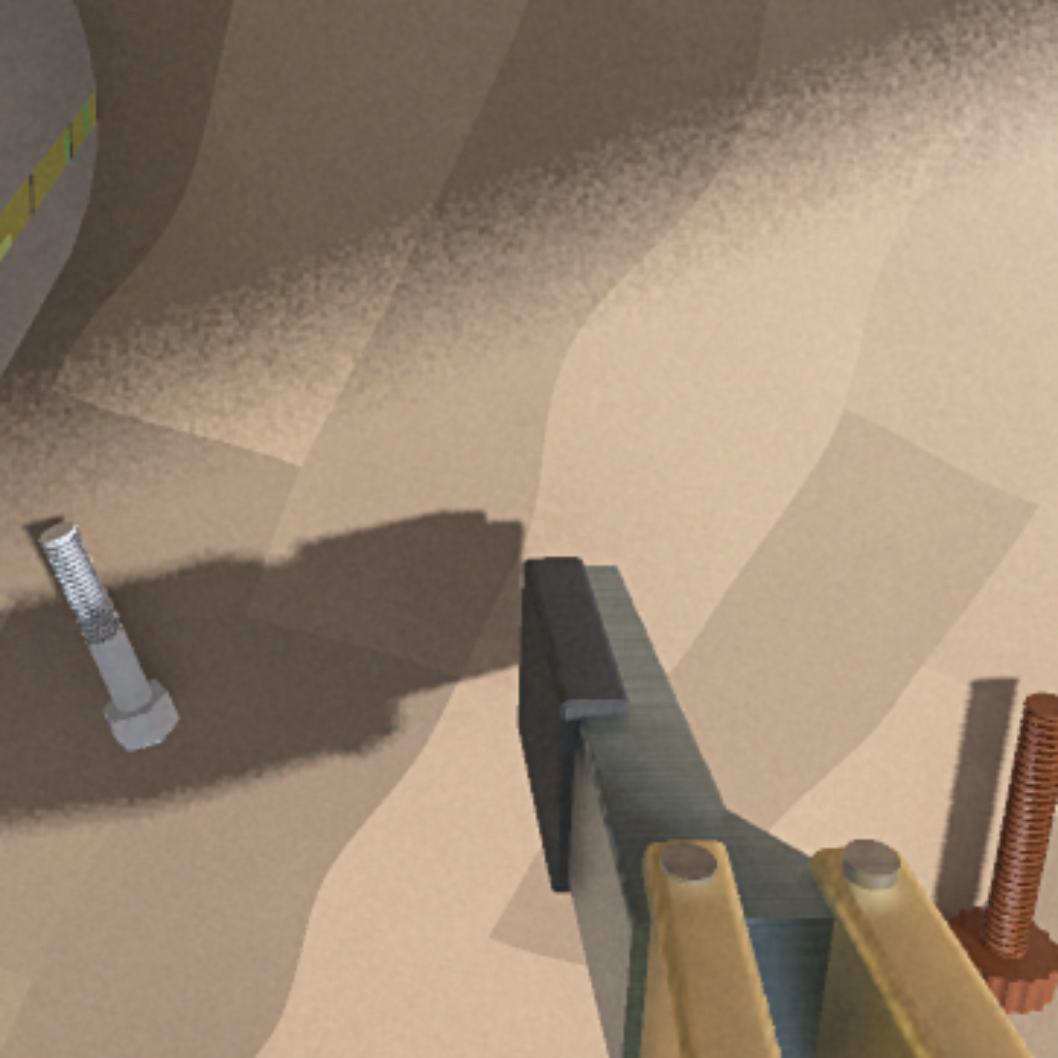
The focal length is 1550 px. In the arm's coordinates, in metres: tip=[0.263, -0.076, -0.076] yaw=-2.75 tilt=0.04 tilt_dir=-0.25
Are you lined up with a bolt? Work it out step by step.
Bolt: pixel (109, 645)
Going straight down, the gripper lands at: (250, 582)
Offset right in the image ≈ -0.017 m
Offset up in the image ≈ -0.005 m
Image right, in the arm's axes = (cos(yaw), sin(yaw)) = (cos(-2.75), sin(-2.75)) = (-0.924, -0.382)
Image up, in the arm's axes = (-sin(yaw), cos(yaw)) = (0.382, -0.924)
Move = offset right × image right + offset up × image up = -0.017 × (-0.924, -0.382) + (-0.005) × (0.382, -0.924) = (0.014, 0.011) m
Goal = tip + move = (0.263, -0.076) + (0.014, 0.011) = (0.277, -0.065) m
Distance to move = √(0.014² + 0.011²) = 0.018 m
Lined up (within 0.02 m)? 0.018 < 0.02, so yes
